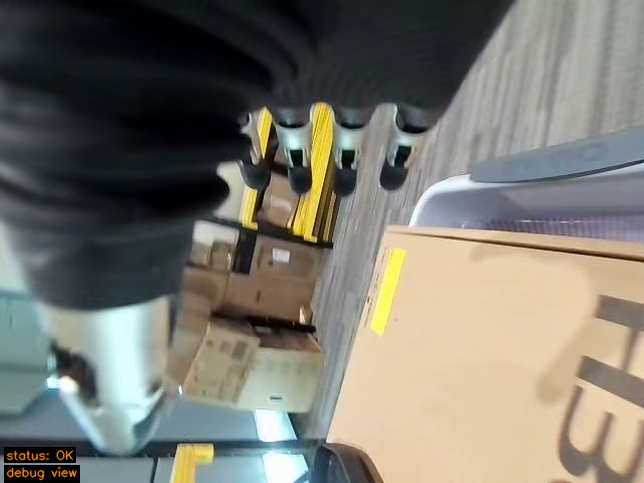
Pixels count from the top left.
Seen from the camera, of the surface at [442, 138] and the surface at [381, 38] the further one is the surface at [442, 138].
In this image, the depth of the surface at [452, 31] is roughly 7.0 cm.
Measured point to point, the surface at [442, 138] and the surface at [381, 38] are 135.9 cm apart.
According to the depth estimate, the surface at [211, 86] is 6.1 cm from the camera.
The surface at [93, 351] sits 8.6 cm from the camera.
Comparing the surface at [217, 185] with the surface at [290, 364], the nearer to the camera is the surface at [217, 185].
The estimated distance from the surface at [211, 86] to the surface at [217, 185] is 2.2 cm.
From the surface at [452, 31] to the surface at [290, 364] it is 172.5 cm.
